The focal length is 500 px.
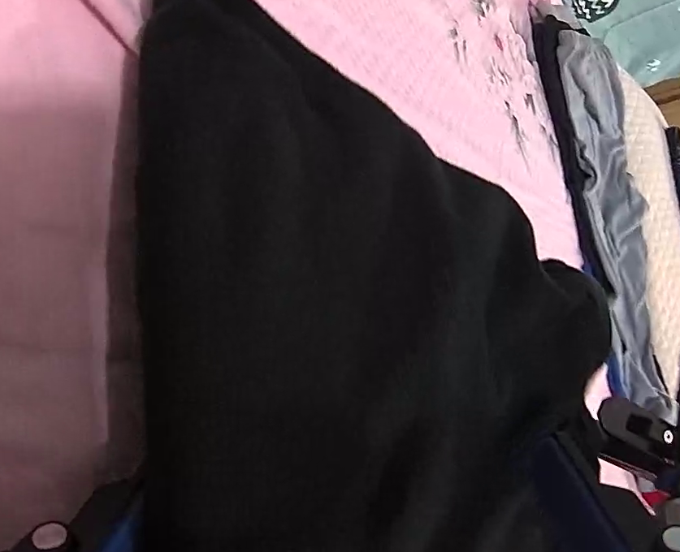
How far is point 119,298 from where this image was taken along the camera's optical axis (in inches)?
4.29

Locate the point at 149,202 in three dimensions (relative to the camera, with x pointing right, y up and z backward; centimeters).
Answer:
(-4.3, 1.7, -10.7)

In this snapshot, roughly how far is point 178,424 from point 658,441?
9.06 inches

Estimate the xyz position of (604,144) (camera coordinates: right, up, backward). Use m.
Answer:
(0.340, 0.175, -0.569)

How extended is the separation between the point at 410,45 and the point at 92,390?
25.2 cm

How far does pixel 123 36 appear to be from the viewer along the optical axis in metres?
0.123

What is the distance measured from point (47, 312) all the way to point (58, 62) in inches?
2.54

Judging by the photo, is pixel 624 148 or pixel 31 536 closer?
pixel 31 536

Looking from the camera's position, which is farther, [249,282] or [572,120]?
[572,120]

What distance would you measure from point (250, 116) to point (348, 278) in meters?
0.049

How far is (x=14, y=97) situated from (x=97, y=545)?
0.325 feet

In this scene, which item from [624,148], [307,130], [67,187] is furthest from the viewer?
[624,148]

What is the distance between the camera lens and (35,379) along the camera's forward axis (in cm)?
8.8

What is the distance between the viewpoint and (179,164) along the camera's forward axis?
0.108 m

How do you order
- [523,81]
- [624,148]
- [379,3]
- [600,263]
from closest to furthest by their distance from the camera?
[379,3] < [523,81] < [600,263] < [624,148]

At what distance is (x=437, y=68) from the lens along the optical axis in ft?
0.956

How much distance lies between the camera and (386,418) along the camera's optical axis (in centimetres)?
12.3

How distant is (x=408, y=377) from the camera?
0.424 feet

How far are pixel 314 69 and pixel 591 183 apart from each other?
0.470m

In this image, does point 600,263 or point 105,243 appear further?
point 600,263

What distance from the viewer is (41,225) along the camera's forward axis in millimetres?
97

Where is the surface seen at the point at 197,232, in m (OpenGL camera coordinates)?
(-0.031, 0.010, -0.106)

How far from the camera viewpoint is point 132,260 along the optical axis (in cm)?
11.4
